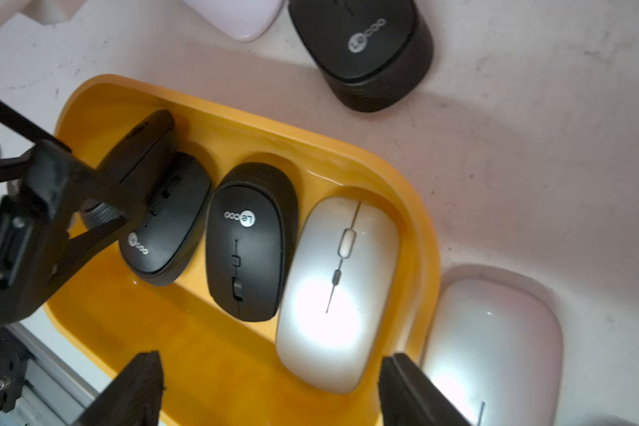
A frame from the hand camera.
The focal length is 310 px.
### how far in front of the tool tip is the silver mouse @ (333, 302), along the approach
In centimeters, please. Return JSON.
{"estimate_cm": 7.1}

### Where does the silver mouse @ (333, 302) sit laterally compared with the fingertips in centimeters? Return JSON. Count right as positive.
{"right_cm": 3.0}

